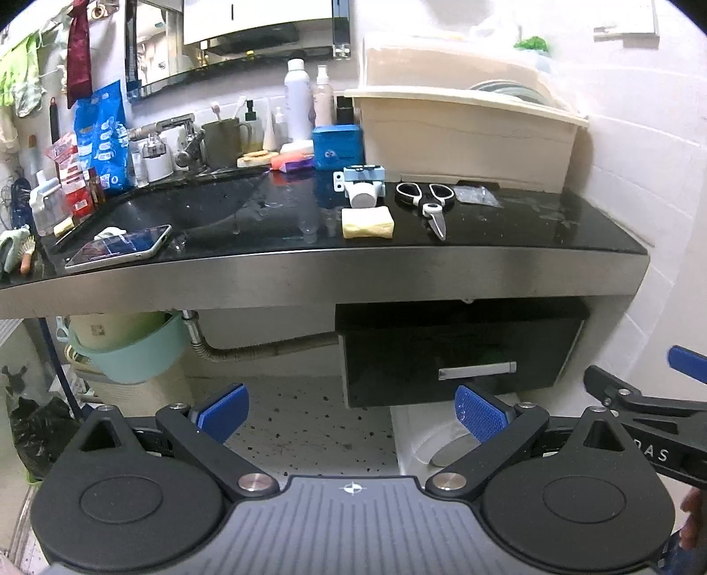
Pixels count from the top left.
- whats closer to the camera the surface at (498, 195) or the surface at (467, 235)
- The surface at (467, 235) is in front.
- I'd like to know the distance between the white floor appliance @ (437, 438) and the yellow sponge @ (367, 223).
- Looks like 51.4 cm.
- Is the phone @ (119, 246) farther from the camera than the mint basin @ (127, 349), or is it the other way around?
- I'd go with the mint basin.
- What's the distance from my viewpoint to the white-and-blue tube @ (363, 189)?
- That's 38.6 cm.
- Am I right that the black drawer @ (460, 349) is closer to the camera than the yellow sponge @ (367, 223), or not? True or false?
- false
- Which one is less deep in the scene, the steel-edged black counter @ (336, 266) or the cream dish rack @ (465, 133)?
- That would be the steel-edged black counter.
